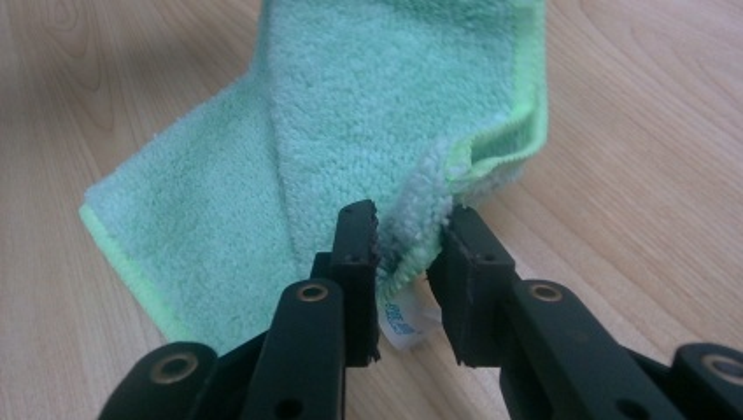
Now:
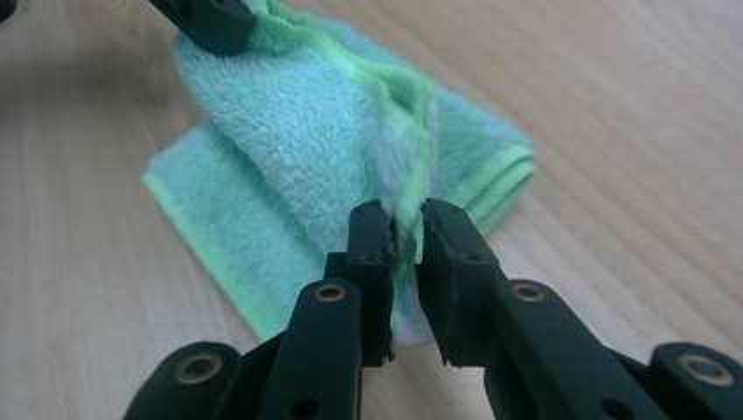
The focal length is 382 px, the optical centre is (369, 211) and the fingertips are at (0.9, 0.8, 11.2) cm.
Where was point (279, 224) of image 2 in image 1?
[220, 254]
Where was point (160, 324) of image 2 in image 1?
[95, 367]
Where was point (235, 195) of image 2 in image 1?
[174, 225]
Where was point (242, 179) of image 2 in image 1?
[183, 207]
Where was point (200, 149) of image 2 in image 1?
[138, 178]
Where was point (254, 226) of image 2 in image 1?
[194, 257]
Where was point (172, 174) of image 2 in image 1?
[107, 206]
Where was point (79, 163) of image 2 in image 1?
[19, 195]
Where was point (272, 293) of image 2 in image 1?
[209, 328]
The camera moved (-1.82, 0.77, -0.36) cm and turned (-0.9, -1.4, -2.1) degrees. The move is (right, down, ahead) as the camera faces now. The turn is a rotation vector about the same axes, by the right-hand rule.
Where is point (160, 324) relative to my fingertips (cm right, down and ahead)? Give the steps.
Same point in image 1: (95, 367)
Lens distortion: small
Corrected for the turn = (95, 367) rotated by (0.9, 1.4, 2.1) degrees = (105, 348)
Shift in x = 105 - 160 = -55 px
Pixels from centre = 105 - 369 = -264 px
Depth = (focal length * move right - pixels from centre * move ahead) / shift = (382 * (-1.82) - (-264) * (-0.36)) / (-55) = (-695.24 - 95.04) / (-55) = -790.28 / (-55) = 14.4 cm
Right of the camera = (x - centre x) * depth / focal length = (160 - 369) * 14.4 / 382 = -7.9 cm
Down from the camera = (y - centre y) * depth / focal length = (324 - 211) * 14.4 / 382 = 4.3 cm
Offset = (right, down, depth) - fingertips = (-7.9, 4.3, 14.4) - (0.9, 0.8, 11.2) = (-8.8, 3.5, 3.2) cm
Between the fingers? no
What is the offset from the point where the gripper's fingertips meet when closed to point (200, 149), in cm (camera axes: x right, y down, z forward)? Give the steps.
Same point in image 1: (138, 178)
Lens distortion: small
Corrected for the turn = (138, 178) rotated by (0.9, 1.4, 2.1) degrees = (152, 164)
Shift in x = 152 - 200 = -48 px
Pixels from centre = 152 - 369 = -217 px
Depth = (focal length * move right - pixels from centre * move ahead) / shift = (382 * (-1.82) - (-217) * (-0.36)) / (-48) = (-695.24 - 78.12) / (-48) = -773.36 / (-48) = 16.1 cm
Right of the camera = (x - centre x) * depth / focal length = (200 - 369) * 16.1 / 382 = -7.1 cm
Down from the camera = (y - centre y) * depth / focal length = (149 - 211) * 16.1 / 382 = -2.6 cm
Offset = (right, down, depth) - fingertips = (-7.1, -2.6, 16.1) - (0.9, 0.8, 11.2) = (-8.0, -3.4, 4.9) cm
Between the fingers? no
